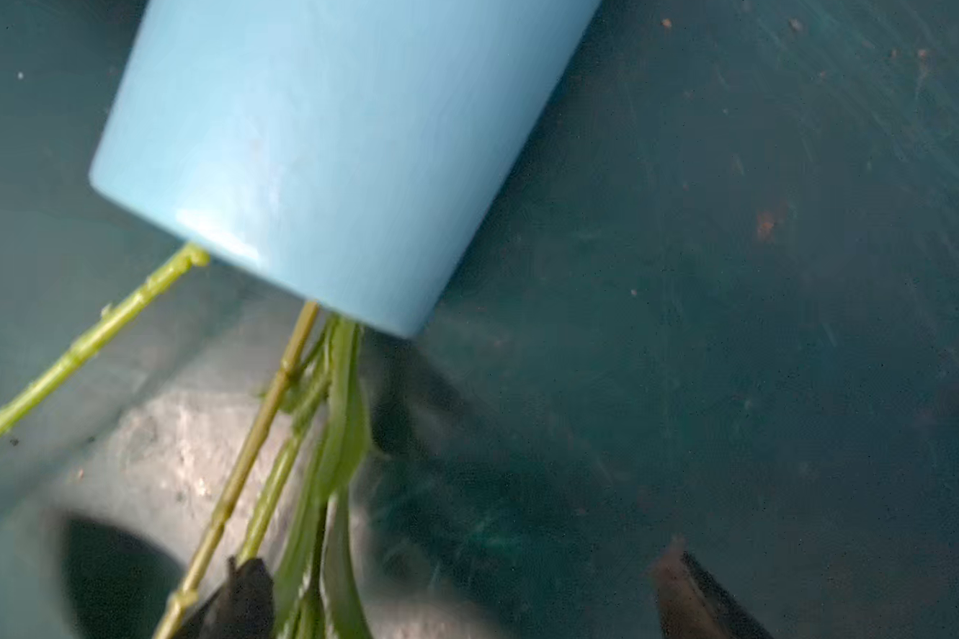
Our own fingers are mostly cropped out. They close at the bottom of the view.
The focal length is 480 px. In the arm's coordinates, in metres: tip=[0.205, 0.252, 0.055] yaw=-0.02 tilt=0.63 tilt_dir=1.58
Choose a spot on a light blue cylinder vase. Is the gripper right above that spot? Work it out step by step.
Light blue cylinder vase: at (354, 50)
Going straight down, the gripper lands at: (458, 535)
Gap right in the picture: about -0.019 m
Gap up in the picture: about 0.090 m
Picture right, in the arm's axes = (cos(yaw), sin(yaw)) = (cos(-0.02), sin(-0.02)) = (1.000, -0.020)
Picture up, in the arm's axes = (-sin(yaw), cos(yaw)) = (0.020, 1.000)
Move = gap right * picture right + gap up * picture up = -0.019 * (1.000, -0.020) + 0.090 * (0.020, 1.000) = (-0.017, 0.090) m
Goal = tip + move = (0.205, 0.252) + (-0.017, 0.090) = (0.188, 0.342) m
Distance to move = sqrt((-0.017)^2 + 0.090^2) = 0.092 m
Lined up (within 0.02 m)? 0.092 >= 0.02, so no
